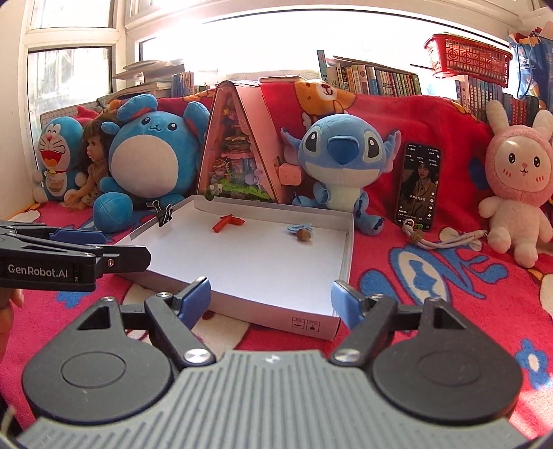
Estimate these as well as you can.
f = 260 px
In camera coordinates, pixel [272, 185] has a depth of 430 millimetres.
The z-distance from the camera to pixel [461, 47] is 337 millimetres.
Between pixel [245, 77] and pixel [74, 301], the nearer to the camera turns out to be pixel [74, 301].
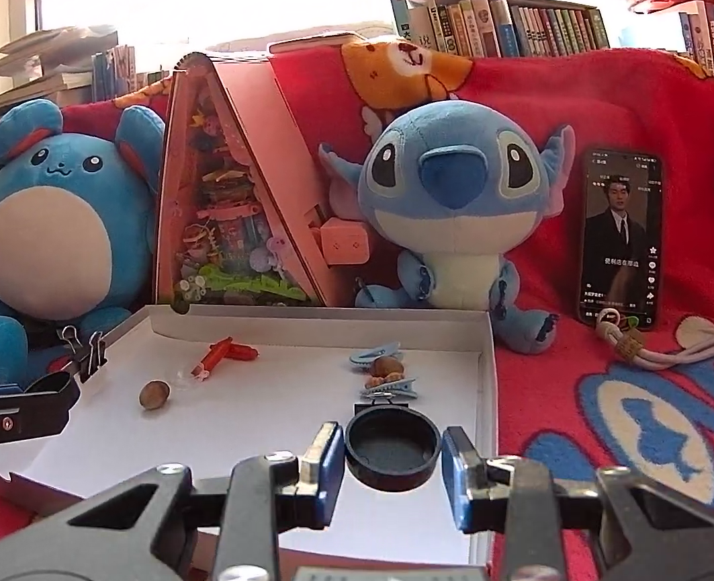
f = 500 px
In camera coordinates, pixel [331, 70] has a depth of 450 millimetres.
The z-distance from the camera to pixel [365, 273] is 419 millimetres.
